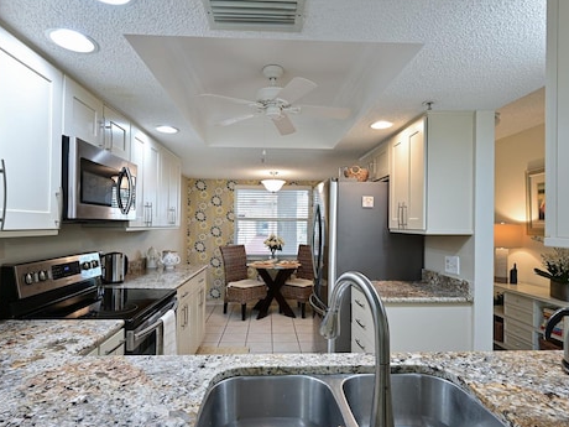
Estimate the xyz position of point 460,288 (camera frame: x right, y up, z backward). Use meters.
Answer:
(1.34, -0.58, -2.43)

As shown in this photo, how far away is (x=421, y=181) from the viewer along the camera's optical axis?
2.45 metres

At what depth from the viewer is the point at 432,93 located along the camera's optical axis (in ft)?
6.87

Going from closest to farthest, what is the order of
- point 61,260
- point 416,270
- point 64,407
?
point 64,407 → point 61,260 → point 416,270

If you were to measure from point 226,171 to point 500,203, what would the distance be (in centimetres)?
364

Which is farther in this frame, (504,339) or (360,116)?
(504,339)

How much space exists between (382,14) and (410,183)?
151cm

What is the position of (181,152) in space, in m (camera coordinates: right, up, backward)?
(-1.20, 0.69, -3.81)

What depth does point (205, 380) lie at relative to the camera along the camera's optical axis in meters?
0.94

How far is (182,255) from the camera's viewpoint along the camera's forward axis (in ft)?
18.2

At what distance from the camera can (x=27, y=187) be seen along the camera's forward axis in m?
1.48

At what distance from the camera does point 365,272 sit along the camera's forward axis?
2.82 metres

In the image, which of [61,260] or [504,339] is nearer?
[61,260]

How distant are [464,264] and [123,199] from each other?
252 cm

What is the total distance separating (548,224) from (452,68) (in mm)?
1178

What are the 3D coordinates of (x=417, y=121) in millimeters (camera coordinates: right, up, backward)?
(1025, 697, -2548)

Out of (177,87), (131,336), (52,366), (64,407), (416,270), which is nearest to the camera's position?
(64,407)

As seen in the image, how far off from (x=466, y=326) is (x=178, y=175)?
3444 mm

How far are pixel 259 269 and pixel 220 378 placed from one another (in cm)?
381

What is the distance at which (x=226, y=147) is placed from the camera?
11.6 feet

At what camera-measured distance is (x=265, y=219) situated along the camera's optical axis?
19.3ft

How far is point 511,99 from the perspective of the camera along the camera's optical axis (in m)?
2.16
